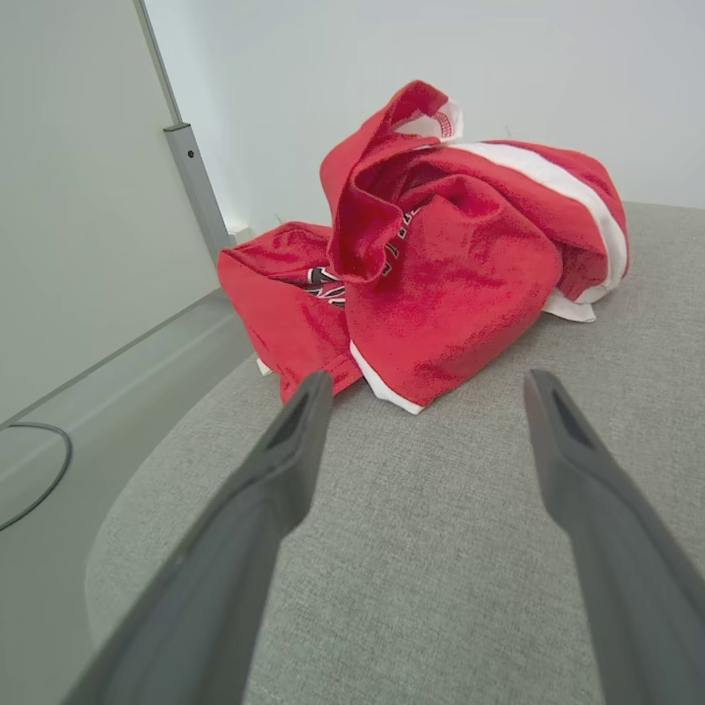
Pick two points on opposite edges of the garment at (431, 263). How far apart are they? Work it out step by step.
Actual size ≈ 13.6 cm
Edge pixels: (360, 127), (485, 365)
Size in pixels = √((485 - 360)² + (365 - 127)²) = 269 px
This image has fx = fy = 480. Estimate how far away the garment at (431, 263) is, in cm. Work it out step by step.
Depth = focal length × actual size / size in pixels = 480 × 13.6 / 269 = 24.3 cm
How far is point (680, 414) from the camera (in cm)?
23.2
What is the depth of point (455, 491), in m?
0.22
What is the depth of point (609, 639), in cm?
6.5
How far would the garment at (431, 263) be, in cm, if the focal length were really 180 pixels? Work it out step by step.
Depth = focal length × actual size / size in pixels = 180 × 13.6 / 269 = 9.1 cm
